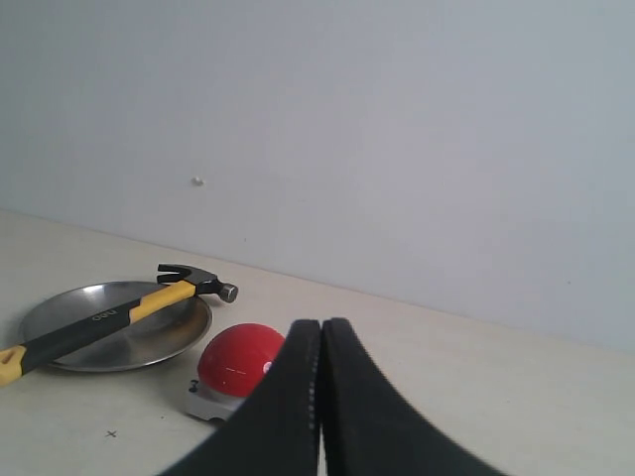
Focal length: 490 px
Q1. Which object, the red button near [238, 359] or the point at [568, 117], has more distance to the camera? Answer in JSON.
A1. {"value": "point at [568, 117]"}

Q2. The point at [98, 402] is how far from the camera in meters? Answer in JSON.
A2. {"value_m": 0.457}

Q3. What is the Euclidean distance between the point at [492, 290] and the red button near [238, 359] in meters? Answer in JSON.
A3. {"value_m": 0.395}

